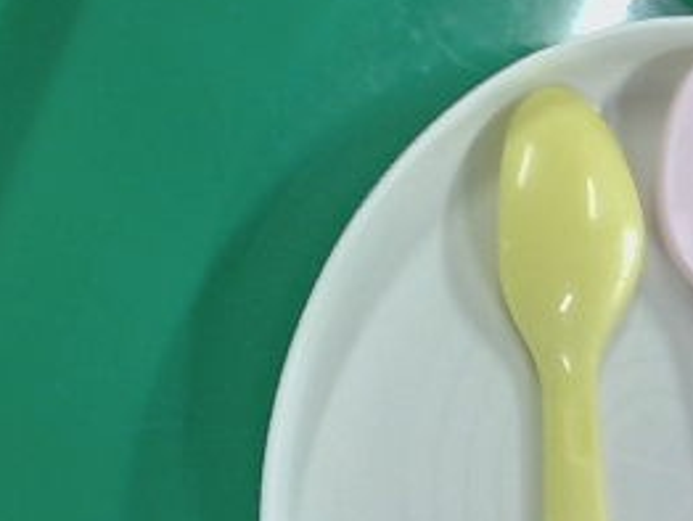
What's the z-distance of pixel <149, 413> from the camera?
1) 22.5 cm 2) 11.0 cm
1

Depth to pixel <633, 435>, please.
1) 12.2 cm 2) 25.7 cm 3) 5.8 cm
2

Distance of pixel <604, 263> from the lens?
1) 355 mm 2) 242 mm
2

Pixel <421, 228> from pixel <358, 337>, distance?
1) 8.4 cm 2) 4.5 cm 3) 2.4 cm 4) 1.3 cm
3

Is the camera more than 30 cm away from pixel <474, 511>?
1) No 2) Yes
1

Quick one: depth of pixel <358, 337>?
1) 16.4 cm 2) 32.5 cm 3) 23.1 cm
3

